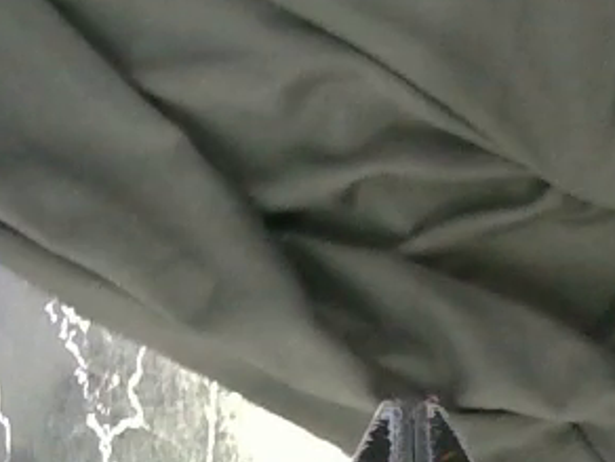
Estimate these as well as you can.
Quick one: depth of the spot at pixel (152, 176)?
around 26.3 centimetres
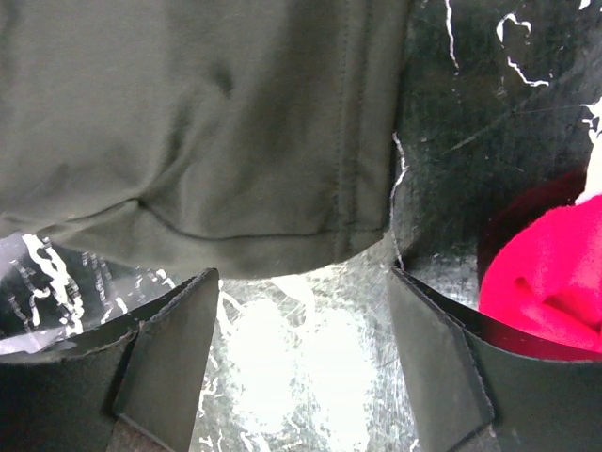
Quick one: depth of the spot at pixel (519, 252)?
around 11.9 centimetres
